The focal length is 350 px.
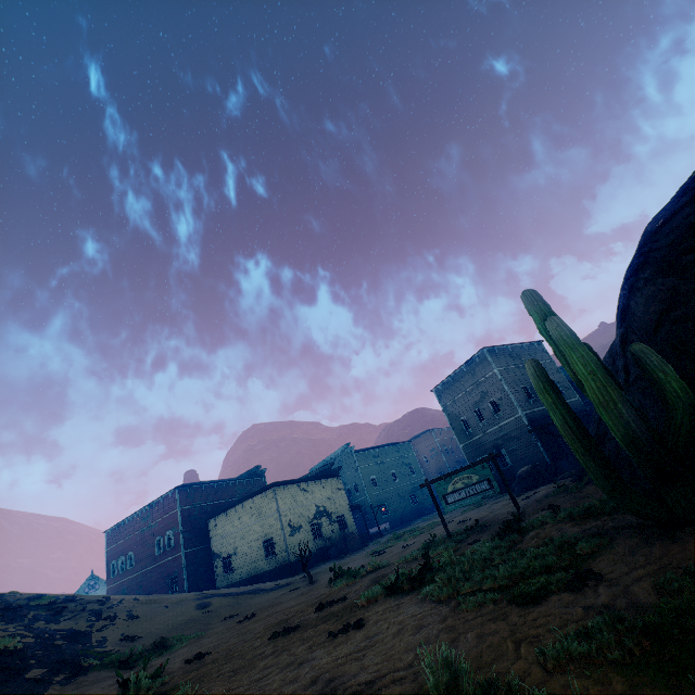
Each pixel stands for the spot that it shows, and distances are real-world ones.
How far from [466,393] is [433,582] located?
26.5m

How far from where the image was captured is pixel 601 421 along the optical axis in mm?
11961

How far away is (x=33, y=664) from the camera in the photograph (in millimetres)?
11273

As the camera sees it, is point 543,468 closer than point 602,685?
No

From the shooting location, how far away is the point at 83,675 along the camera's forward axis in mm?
11094

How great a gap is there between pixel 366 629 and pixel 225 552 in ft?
108

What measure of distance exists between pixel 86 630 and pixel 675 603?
21.6m

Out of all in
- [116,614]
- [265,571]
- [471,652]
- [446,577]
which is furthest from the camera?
[265,571]

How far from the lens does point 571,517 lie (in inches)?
314

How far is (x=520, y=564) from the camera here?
5.97m

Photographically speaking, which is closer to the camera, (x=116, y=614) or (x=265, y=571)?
(x=116, y=614)

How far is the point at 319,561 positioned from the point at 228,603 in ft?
49.0

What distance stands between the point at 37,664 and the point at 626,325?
20107 millimetres

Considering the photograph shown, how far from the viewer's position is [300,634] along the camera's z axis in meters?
7.31

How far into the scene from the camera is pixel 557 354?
5.95 meters

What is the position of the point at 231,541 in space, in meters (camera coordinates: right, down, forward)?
(-10.93, 18.32, 32.84)

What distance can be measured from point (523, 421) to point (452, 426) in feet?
26.2

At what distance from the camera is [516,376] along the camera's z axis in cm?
2969

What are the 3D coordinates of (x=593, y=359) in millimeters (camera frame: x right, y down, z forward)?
(3603, 183, 5090)

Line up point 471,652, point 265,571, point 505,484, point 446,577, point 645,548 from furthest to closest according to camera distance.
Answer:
point 265,571 > point 505,484 > point 446,577 > point 645,548 > point 471,652

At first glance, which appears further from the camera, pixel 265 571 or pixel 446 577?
pixel 265 571

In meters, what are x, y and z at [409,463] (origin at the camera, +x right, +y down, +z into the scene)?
(10.07, 18.66, 56.06)

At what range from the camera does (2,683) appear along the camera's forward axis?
32.5 feet
